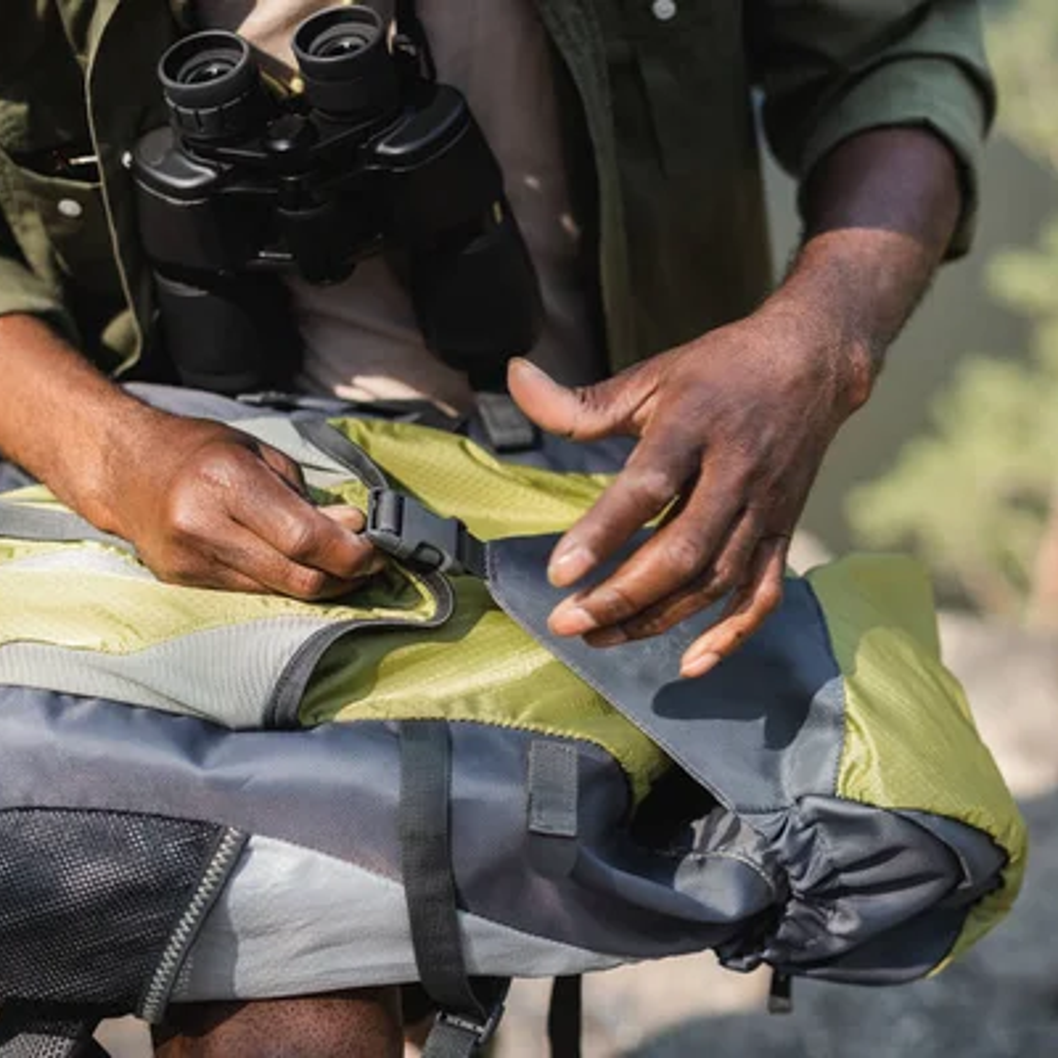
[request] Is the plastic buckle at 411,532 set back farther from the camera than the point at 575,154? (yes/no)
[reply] no
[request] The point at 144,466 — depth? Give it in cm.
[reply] About 107 cm from the camera.
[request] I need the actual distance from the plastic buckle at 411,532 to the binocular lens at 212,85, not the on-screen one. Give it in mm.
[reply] Somewhere around 207 mm.
